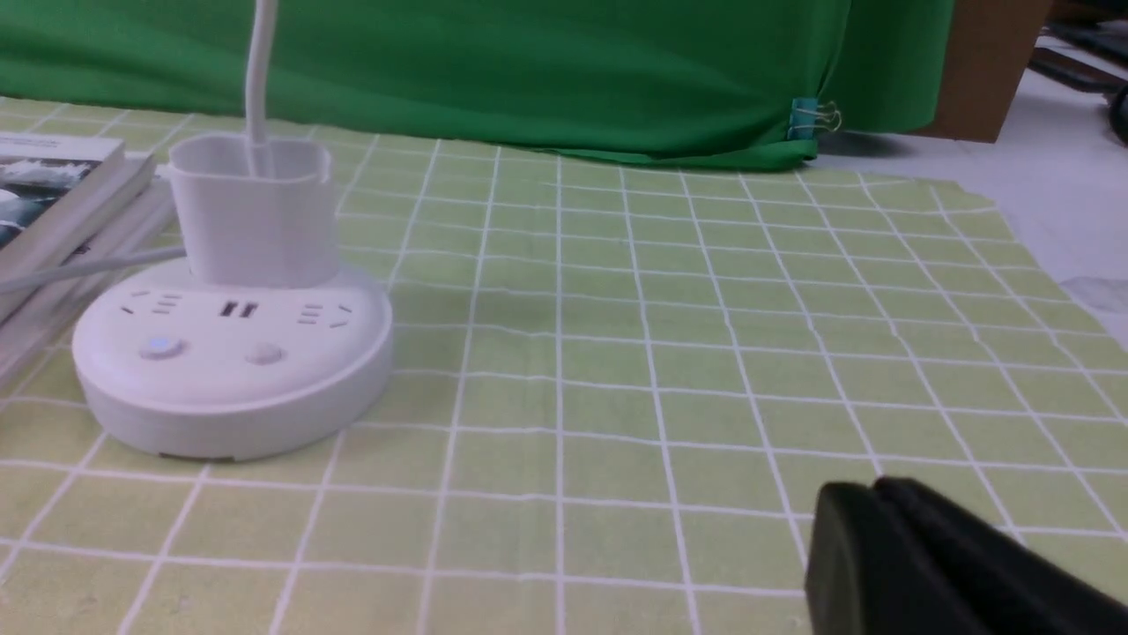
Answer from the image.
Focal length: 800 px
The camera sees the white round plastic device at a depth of 33 cm.
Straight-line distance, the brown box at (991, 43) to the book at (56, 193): 74 cm.
